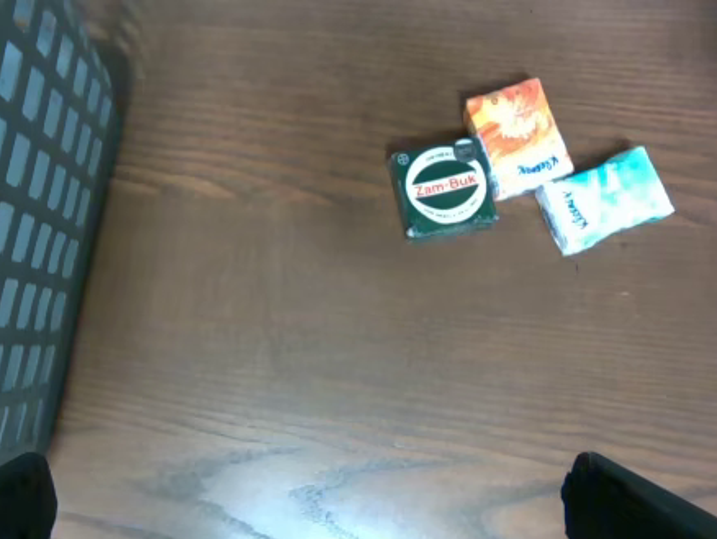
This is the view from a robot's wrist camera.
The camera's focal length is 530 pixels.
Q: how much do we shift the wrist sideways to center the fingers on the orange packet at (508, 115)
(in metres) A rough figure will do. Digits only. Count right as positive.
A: +0.14
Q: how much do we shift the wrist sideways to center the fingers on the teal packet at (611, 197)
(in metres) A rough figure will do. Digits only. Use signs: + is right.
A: +0.21
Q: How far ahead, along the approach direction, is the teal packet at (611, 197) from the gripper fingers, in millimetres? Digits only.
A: 277
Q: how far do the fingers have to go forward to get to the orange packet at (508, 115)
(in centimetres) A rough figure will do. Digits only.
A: 32
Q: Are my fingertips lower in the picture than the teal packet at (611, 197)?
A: yes
